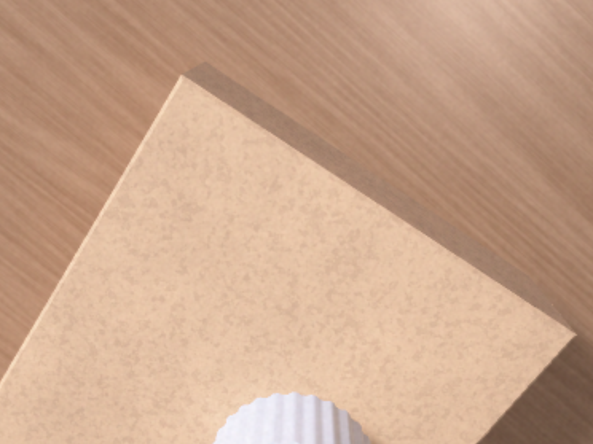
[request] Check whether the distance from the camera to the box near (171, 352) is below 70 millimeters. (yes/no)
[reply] No.
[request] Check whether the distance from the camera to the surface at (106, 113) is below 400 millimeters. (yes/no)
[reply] Yes.
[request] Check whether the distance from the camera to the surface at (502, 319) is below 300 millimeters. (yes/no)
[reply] Yes.
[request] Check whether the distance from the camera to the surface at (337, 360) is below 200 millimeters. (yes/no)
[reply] Yes.
